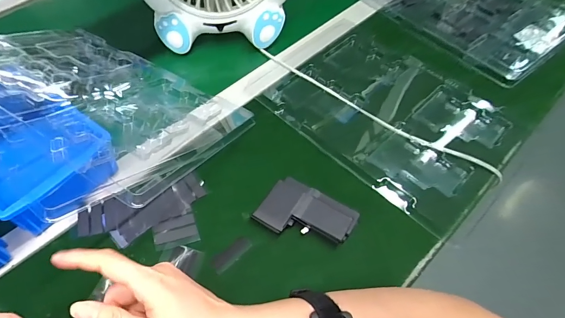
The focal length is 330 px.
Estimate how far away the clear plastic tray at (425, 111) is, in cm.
46.3
